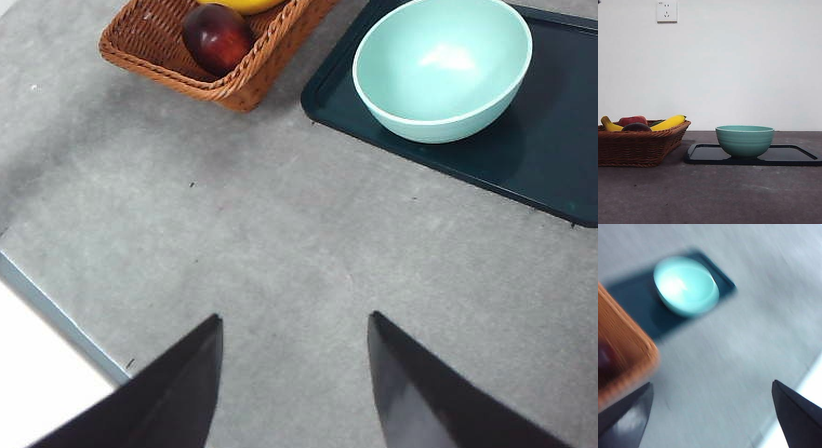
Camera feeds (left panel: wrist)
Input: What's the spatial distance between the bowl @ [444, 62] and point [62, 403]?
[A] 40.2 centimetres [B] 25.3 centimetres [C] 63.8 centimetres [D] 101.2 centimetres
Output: A
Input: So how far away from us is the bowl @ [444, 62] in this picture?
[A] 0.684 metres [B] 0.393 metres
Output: B
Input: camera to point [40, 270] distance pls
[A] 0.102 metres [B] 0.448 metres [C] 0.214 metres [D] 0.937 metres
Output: B
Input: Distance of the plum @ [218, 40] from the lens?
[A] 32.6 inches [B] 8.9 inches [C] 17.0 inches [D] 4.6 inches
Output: C
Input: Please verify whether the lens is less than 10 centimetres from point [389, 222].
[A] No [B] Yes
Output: A
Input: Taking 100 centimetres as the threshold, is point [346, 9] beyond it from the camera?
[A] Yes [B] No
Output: B
